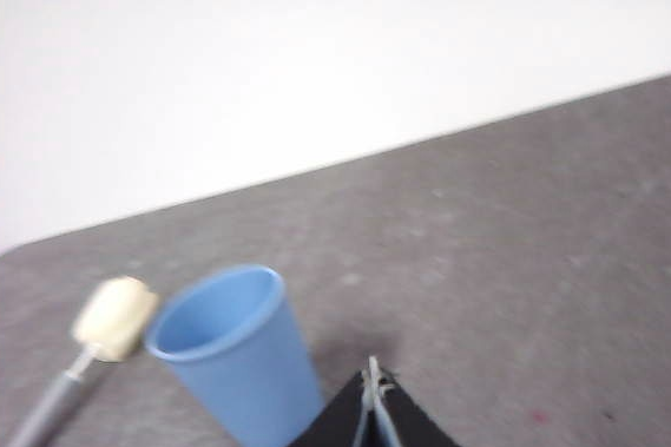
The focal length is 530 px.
Operator: Check: the cup @ (236, 355) lies to the left of the end effector?
Robot: Yes
Operator: How far should you strafe to line up with the brush @ (74, 369), in metres?
Robot: My estimate is 0.265 metres to the left.
Operator: Determine if the end effector, advanced 0.57 metres along its pointing direction, would still be short of the brush @ (74, 369).
Robot: No
Operator: How much approach distance remains between the fingertips and the cup @ (236, 355), in metres?
Robot: That'd be 0.133 metres.
